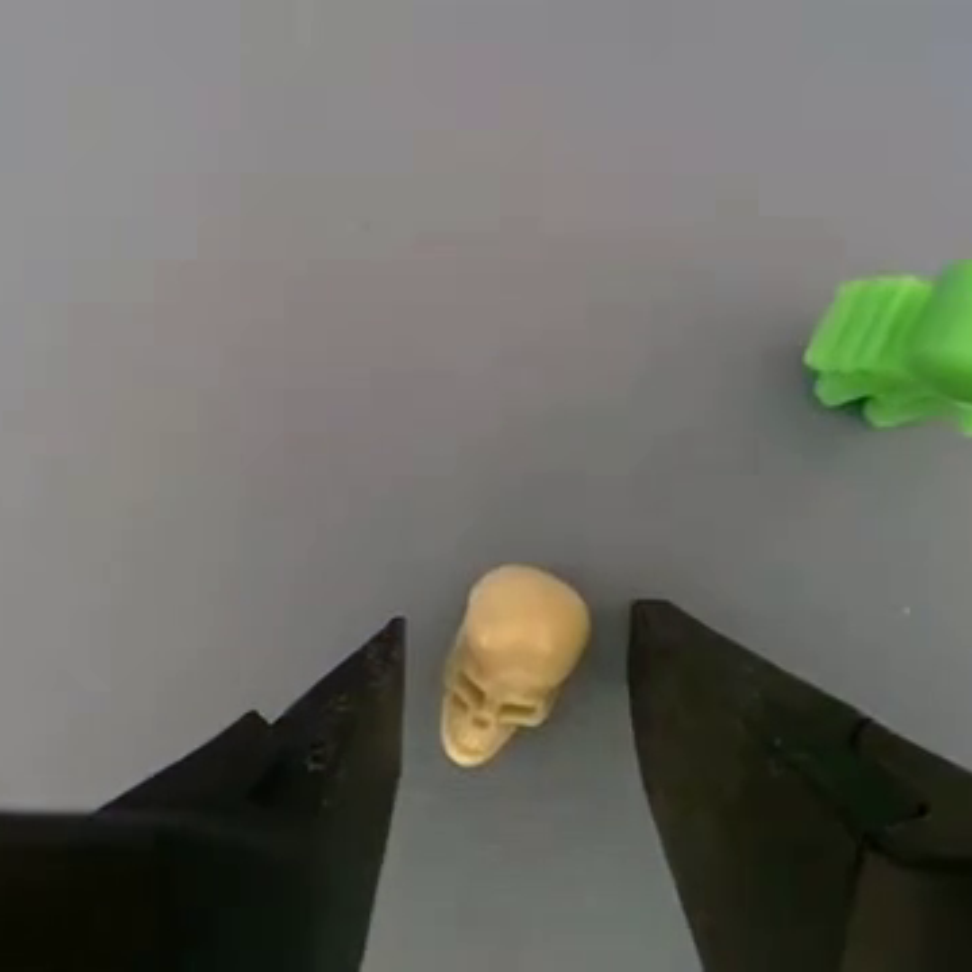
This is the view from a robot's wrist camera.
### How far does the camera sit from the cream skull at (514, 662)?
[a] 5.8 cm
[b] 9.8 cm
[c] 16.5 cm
[b]

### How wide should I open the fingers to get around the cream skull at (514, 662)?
1.3 cm

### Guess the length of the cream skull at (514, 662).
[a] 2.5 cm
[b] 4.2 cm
[a]

